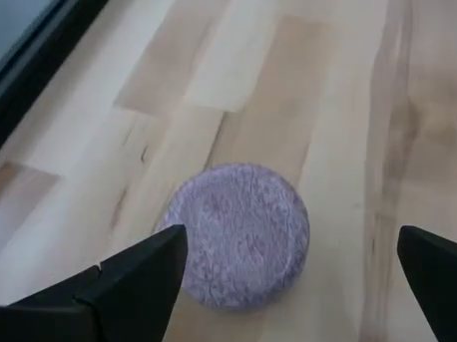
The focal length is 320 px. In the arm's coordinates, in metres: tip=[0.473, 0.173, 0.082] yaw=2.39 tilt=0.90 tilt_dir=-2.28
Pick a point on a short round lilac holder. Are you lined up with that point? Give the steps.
Short round lilac holder: at (236, 236)
Spot straight below the gripper: (294, 254)
Gap right in the picture ≈ -0.022 m
Gap up in the picture ≈ 0.006 m
Picture right, in the arm's axes = (cos(yaw), sin(yaw)) = (cos(2.39), sin(2.39)) = (-0.731, 0.683)
Picture up, in the arm's axes = (-sin(yaw), cos(yaw)) = (-0.683, -0.731)
Move = gap right × picture right + gap up × picture up = -0.022 × (-0.731, 0.683) + 0.006 × (-0.683, -0.731) = (0.012, -0.019) m
New position = tip + move = (0.473, 0.173) + (0.012, -0.019) = (0.485, 0.154) m
Distance to move = √(0.012² + (-0.019)²) = 0.022 m
Lined up (within 0.02 m)? 0.022 ≥ 0.02, so no
